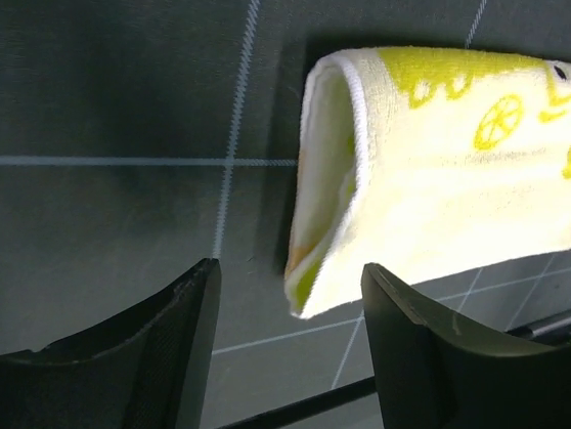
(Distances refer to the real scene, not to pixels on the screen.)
* **the point at 207,164 → the point at 389,374 length:** 10 cm
* **the point at 178,60 → the point at 211,298 length:** 8 cm
* **the point at 518,31 → the point at 476,27 length:** 3 cm
